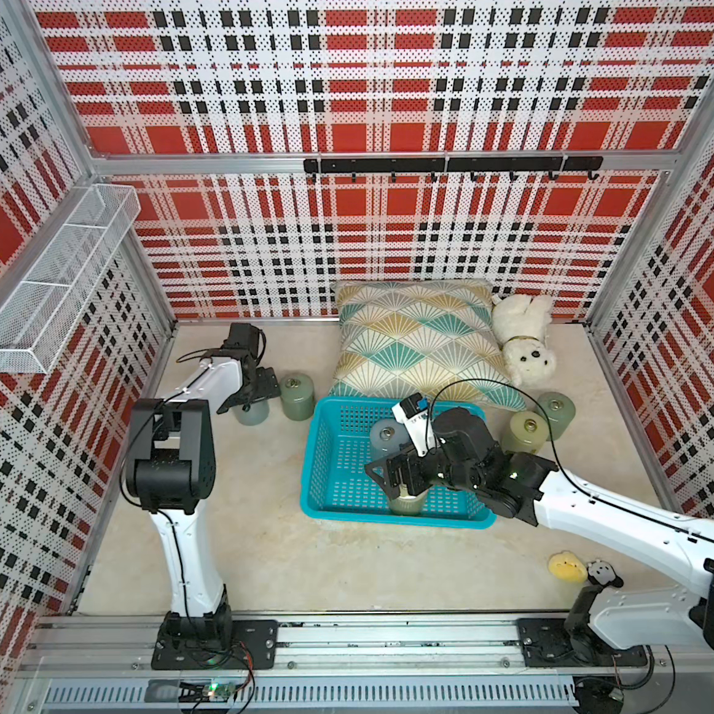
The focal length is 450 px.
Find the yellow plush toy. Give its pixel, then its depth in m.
(565, 564), 0.811 m
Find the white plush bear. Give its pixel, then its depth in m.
(521, 325), 1.103 m
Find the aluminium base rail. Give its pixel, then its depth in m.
(305, 641), 0.768 m
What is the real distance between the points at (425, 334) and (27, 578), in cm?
84.9
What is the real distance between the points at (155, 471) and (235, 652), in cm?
39.1
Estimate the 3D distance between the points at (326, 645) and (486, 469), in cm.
43.8
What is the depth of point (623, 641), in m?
0.605
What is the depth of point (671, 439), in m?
0.980
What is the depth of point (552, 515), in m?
0.536
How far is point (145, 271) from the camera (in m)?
1.124
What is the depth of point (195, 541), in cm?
58.7
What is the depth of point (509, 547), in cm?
85.8
